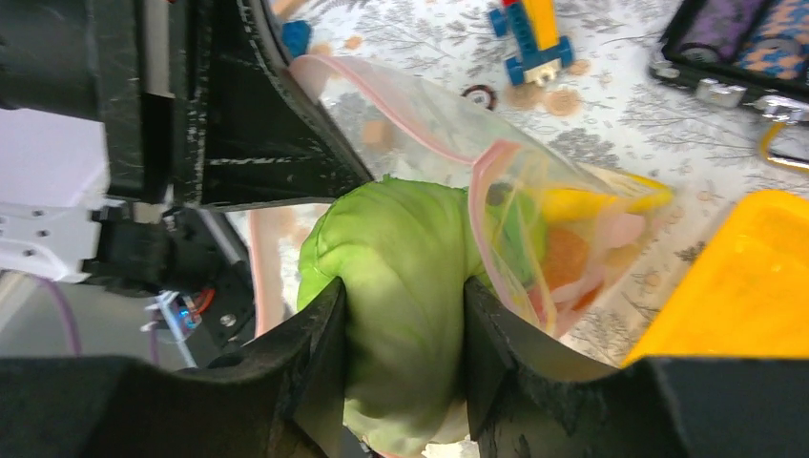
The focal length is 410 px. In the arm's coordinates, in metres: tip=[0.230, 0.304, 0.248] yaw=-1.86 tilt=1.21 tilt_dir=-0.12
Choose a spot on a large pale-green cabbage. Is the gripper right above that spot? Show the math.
Large pale-green cabbage: at (401, 257)
Where the gripper would land: (406, 284)
Error right in the picture ≈ 0.009 m
Error up in the picture ≈ 0.005 m
Picture right, in the arm's axes = (cos(yaw), sin(yaw)) = (cos(-1.86), sin(-1.86)) = (-0.285, -0.958)
Picture up, in the arm's axes = (-sin(yaw), cos(yaw)) = (0.958, -0.285)
Move = error right * picture right + error up * picture up = 0.009 * (-0.285, -0.958) + 0.005 * (0.958, -0.285) = (0.002, -0.010) m
Target = tip + move = (0.230, 0.304) + (0.002, -0.010) = (0.232, 0.294) m
Length of the move = sqrt(0.002^2 + (-0.010)^2) = 0.010 m
Lined up (within 0.02 m)? 0.010 < 0.02, so yes
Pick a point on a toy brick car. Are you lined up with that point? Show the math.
Toy brick car: at (534, 33)
Where the gripper would land: (406, 284)
Error right in the picture ≈ 0.043 m
Error up in the picture ≈ 0.253 m
Picture right, in the arm's axes = (cos(yaw), sin(yaw)) = (cos(-1.86), sin(-1.86)) = (-0.285, -0.958)
Picture up, in the arm's axes = (-sin(yaw), cos(yaw)) = (0.958, -0.285)
Move = error right * picture right + error up * picture up = 0.043 * (-0.285, -0.958) + 0.253 * (0.958, -0.285) = (0.230, -0.113) m
Target = tip + move = (0.230, 0.304) + (0.230, -0.113) = (0.460, 0.191) m
Length of the move = sqrt(0.230^2 + (-0.113)^2) = 0.256 m
Lined up (within 0.02 m)? 0.256 >= 0.02, so no
